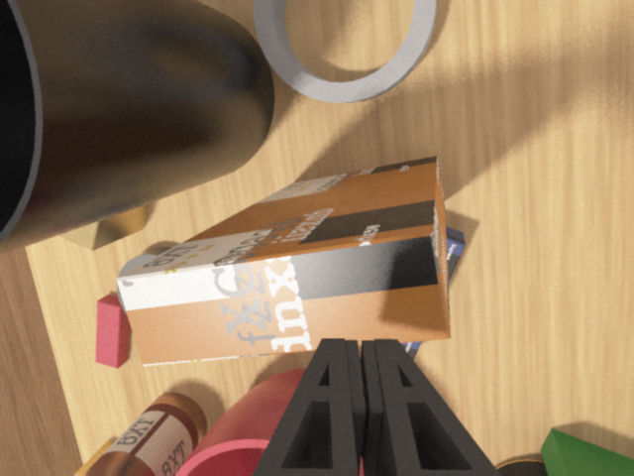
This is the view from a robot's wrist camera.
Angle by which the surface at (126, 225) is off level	90 deg
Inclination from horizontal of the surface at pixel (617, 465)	90 deg
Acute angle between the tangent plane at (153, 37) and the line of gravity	0 deg
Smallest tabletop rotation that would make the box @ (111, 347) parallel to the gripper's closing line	82 deg
